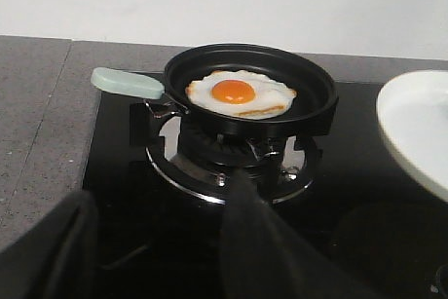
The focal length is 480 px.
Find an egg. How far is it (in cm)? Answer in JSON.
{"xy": [240, 93], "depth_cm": 45.3}
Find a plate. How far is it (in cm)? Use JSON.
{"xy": [428, 108], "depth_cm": 38.3}
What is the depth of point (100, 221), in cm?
41.0
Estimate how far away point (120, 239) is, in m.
0.395
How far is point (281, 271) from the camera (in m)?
0.087
